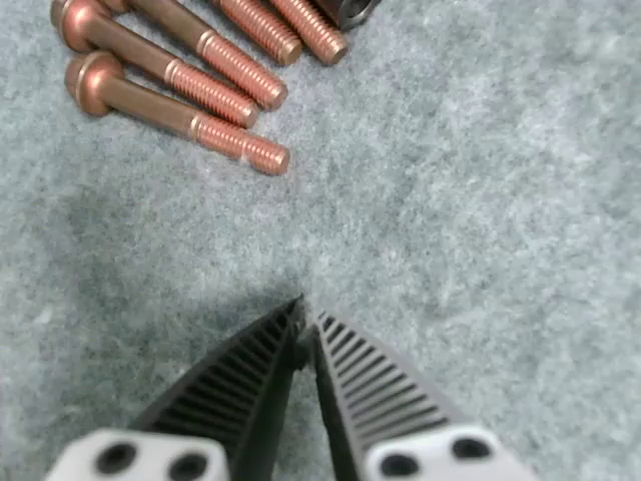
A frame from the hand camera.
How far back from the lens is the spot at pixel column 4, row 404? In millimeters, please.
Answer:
151 mm
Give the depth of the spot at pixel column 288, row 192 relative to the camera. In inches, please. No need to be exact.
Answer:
5 in
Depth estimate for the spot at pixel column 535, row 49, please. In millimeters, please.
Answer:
118 mm
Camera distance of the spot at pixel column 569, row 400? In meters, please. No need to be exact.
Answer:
0.11 m
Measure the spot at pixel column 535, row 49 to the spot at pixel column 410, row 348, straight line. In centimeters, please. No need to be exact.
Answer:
9 cm
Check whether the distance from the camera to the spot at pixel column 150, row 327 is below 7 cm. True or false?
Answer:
false
